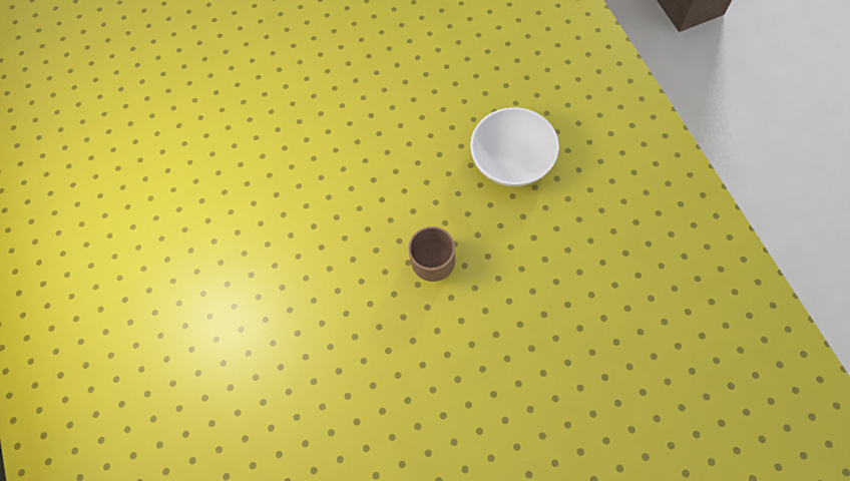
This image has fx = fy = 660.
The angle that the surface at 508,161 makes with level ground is 0°.
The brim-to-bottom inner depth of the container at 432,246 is 4.4 cm.
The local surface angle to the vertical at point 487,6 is 90°.
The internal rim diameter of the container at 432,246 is 5.5 cm.
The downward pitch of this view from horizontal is 68°.
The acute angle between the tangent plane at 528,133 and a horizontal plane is 38°.
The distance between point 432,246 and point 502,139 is 19.4 cm.
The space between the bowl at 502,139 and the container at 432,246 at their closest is 10.2 cm.
